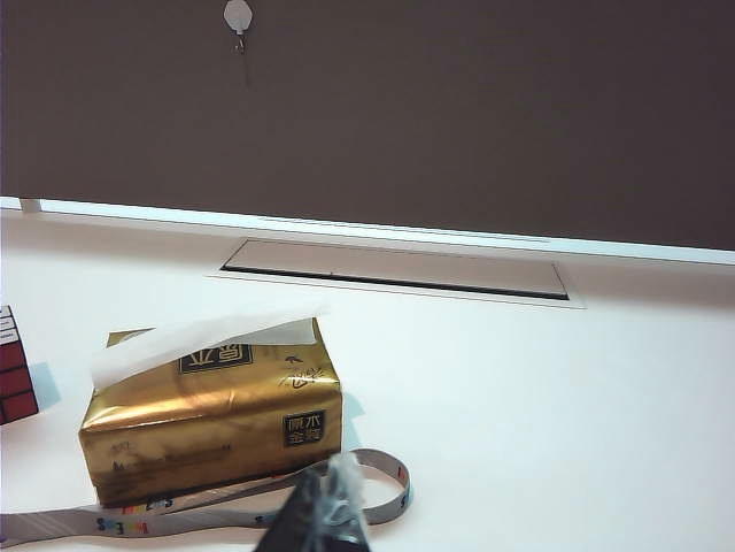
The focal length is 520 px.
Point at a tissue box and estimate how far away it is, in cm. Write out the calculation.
Location: (225, 414)
Edges: (194, 353), (228, 482)
Span in the image = √((228 − 194)² + (482 − 353)²) = 133 px
Actual span ≈ 7.6 cm
Depth = focal length × actual span ÷ span in the image = 520 × 7.6 ÷ 133 = 29.7 cm
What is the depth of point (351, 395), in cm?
38.5
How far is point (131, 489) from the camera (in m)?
0.28
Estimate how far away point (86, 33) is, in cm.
59.4
